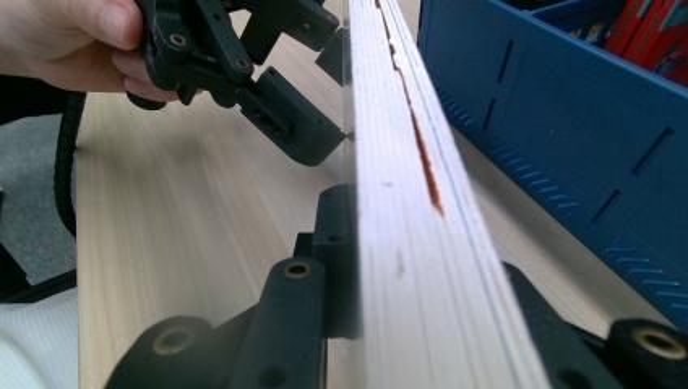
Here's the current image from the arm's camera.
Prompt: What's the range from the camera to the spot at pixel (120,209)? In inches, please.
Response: Estimated at 8.8 in.

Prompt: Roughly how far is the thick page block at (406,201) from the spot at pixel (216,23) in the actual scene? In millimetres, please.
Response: Looks like 115 mm.

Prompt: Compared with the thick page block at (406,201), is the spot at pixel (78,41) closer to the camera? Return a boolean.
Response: False

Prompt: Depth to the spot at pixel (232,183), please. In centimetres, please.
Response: It's about 23.2 cm away.

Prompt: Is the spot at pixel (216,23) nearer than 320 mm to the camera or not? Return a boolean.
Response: True

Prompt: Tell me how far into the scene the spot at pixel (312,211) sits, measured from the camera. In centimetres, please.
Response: The depth is 21.3 cm.

